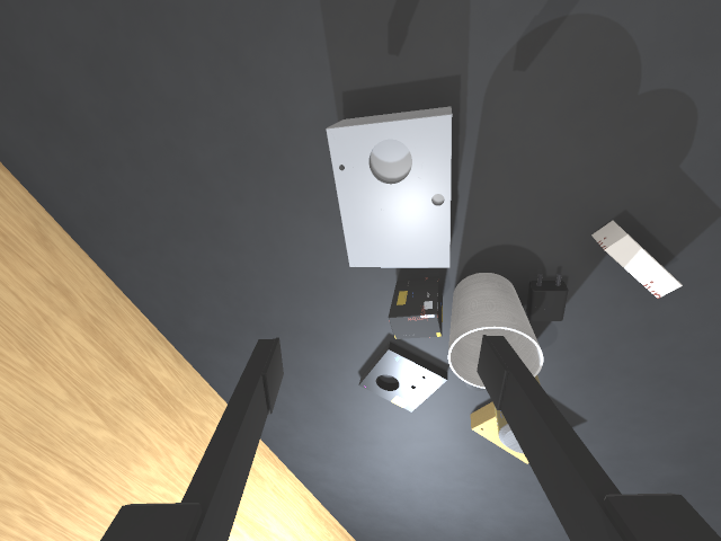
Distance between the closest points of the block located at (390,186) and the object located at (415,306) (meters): 0.05
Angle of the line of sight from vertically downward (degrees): 35
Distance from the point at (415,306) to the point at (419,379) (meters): 0.18
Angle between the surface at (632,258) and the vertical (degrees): 90
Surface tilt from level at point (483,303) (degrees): 86
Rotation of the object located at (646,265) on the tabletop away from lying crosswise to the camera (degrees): 36
